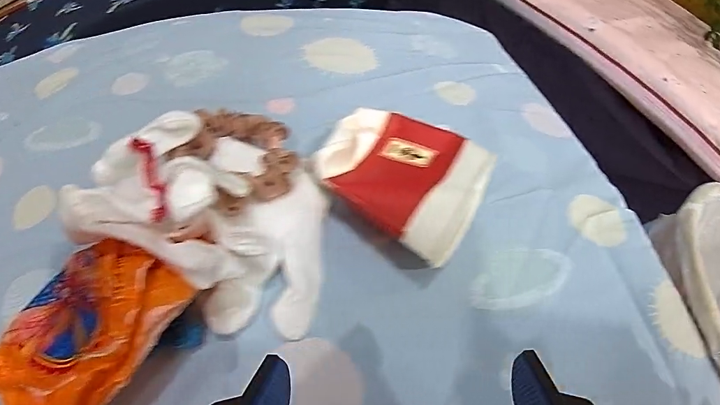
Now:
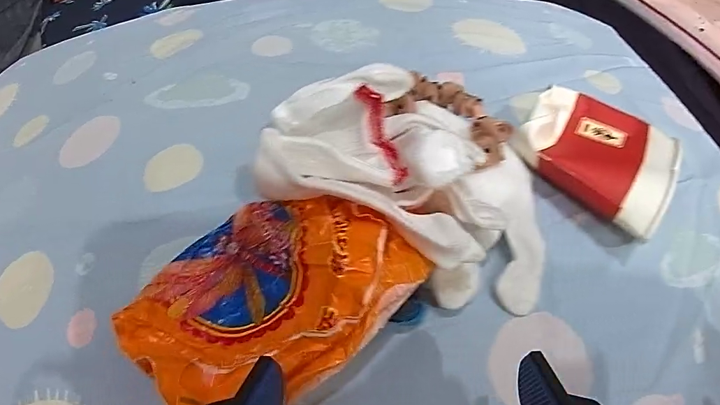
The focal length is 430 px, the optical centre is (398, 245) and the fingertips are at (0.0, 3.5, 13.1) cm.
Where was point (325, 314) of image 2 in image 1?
[109, 338]
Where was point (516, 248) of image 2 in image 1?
[292, 274]
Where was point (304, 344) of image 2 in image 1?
[94, 364]
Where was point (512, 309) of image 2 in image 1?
[285, 334]
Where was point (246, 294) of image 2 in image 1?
[73, 330]
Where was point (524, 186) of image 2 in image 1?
[313, 213]
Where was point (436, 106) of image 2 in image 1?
[235, 141]
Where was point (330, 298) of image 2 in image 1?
[105, 327]
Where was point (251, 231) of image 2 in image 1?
[76, 276]
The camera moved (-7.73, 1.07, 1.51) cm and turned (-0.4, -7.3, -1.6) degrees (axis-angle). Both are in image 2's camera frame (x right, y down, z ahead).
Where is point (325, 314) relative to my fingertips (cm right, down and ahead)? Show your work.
In image 1: (109, 338)
Lens distortion: too large to triangulate
Depth by eye ≈ 13.6 cm
Right of the camera = (x - centre x) × depth / focal length = (325 - 398) × 13.6 / 430 = -2.3 cm
Down from the camera = (y - centre y) × depth / focal length = (314 - 245) × 13.6 / 430 = 2.2 cm
From the fingertips = (right, down, depth) - fingertips = (-2.3, 2.2, 13.6) - (0.0, 3.5, 13.1) = (-2.3, -1.3, 0.5) cm
Is that point where the fingertips would close? maybe
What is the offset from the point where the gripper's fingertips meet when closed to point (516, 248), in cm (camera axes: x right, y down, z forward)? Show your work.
In image 1: (292, 274)
Lens distortion: small
With the camera's turn undone = (292, 274) rotated by (0.4, 7.3, 1.6) degrees = (348, 268)
Disparity in x = 348 - 516 = -168 px
Pixels from centre = 348 - 398 = -50 px
Depth = (focal length × move right - pixels from centre × move ahead) / disparity = (430 × (-7.73) - (-50) × 1.51) / (-168) = (-3323.9 - (-75.5)) / (-168) = -3248.4 / (-168) = 19.3 cm
Right of the camera = (x - centre x) × depth / focal length = (516 - 398) × 19.3 / 430 = 5.3 cm
Down from the camera = (y - centre y) × depth / focal length = (248 - 245) × 19.3 / 430 = 0.1 cm
From the fingertips = (right, down, depth) - fingertips = (5.3, 0.1, 19.3) - (0.0, 3.5, 13.1) = (5.3, -3.4, 6.2) cm
Is that point where the fingertips would close? no
